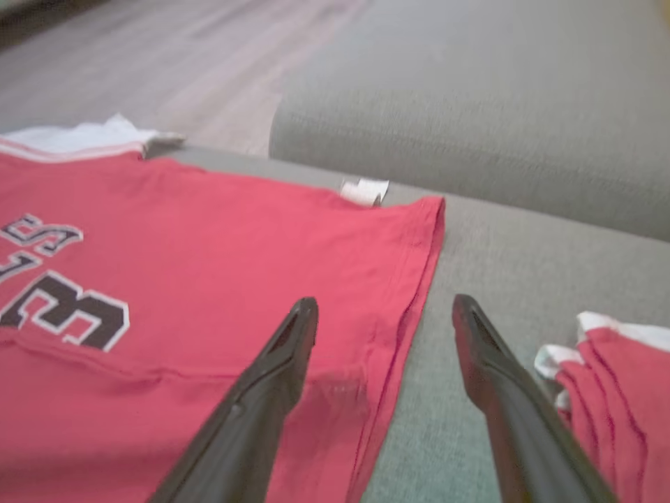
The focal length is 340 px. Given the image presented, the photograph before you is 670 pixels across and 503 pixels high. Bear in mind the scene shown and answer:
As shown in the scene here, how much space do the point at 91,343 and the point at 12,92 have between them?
1663 millimetres

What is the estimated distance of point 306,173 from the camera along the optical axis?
0.32m

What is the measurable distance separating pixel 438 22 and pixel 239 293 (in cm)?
49.8

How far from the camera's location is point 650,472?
0.307ft

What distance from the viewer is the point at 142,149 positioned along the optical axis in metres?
0.32

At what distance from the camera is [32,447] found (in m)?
0.14

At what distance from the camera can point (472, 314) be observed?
3.56 inches

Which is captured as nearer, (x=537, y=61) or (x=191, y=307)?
(x=191, y=307)

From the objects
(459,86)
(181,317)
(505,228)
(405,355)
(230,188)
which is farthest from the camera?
(459,86)

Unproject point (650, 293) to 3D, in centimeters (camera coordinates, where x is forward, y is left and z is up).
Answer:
(18.8, -19.8, -2.5)

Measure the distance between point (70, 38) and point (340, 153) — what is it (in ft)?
6.17

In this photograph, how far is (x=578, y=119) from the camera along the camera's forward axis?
0.34 metres

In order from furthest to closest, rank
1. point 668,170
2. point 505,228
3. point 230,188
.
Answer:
point 668,170 → point 230,188 → point 505,228

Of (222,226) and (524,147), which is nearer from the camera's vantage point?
(222,226)

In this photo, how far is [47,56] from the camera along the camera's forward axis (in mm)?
1547

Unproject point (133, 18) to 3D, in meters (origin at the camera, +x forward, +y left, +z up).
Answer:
(1.757, 0.929, 1.080)

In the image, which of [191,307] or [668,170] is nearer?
[191,307]

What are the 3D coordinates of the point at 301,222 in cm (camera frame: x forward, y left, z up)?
(23.9, 2.2, 1.9)

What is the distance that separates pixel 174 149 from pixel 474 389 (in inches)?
13.54

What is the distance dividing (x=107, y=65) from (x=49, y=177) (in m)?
1.44

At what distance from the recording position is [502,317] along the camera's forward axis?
0.586 feet

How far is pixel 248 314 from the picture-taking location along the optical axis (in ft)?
0.62

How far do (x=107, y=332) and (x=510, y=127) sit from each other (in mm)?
384
